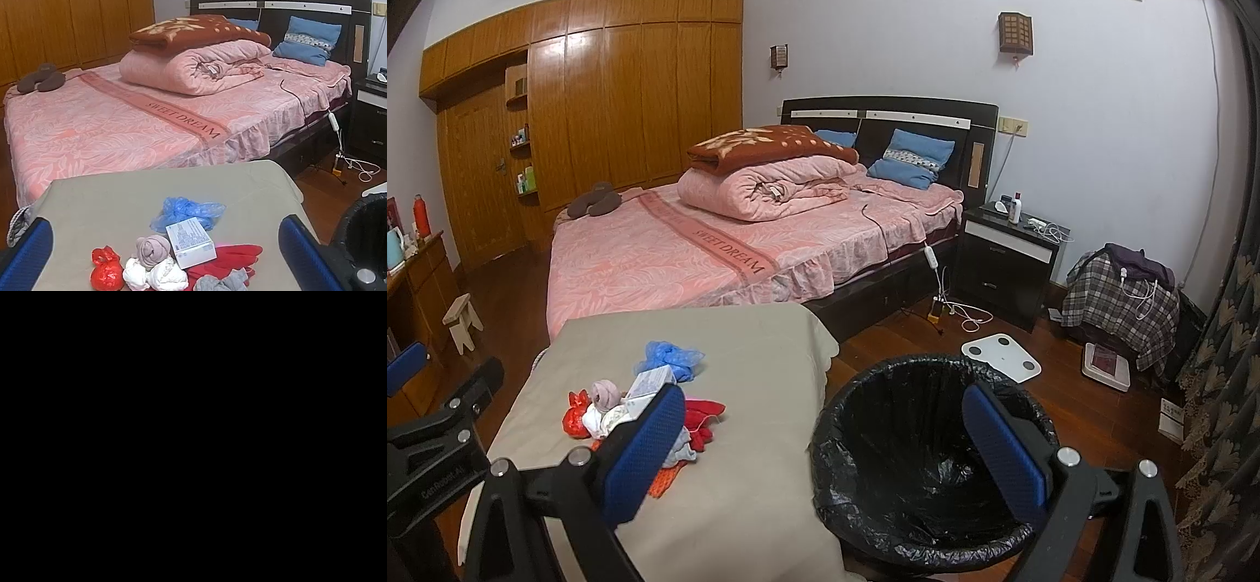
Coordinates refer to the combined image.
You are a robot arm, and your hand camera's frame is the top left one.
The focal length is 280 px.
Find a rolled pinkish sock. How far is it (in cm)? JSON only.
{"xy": [152, 249], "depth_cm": 35.0}
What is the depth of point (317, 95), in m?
1.347
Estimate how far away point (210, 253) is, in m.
0.371
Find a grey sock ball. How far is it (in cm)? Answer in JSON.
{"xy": [218, 290], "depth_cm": 32.2}
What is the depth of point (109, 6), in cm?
318.0
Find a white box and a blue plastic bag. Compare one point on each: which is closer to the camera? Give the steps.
White box: pixel (191, 238), depth ≈ 39.6 cm
Blue plastic bag: pixel (186, 210), depth ≈ 49.8 cm
Comparison: 39.6 < 49.8
Closer: white box
